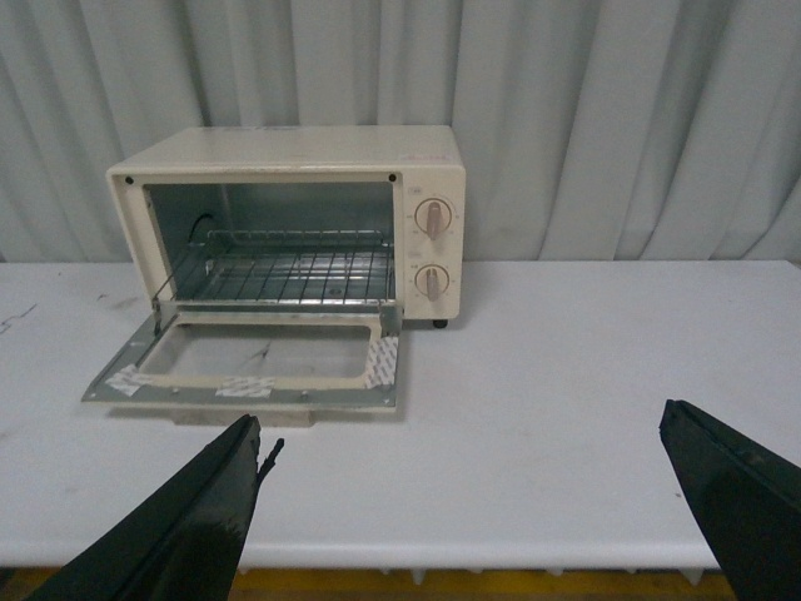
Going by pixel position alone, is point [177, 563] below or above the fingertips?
below
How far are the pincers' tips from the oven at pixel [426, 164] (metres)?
0.423 metres
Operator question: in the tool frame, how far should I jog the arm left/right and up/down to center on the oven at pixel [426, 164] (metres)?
0.015 metres right / 0.055 metres down
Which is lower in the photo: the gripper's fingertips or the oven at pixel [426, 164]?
the gripper's fingertips
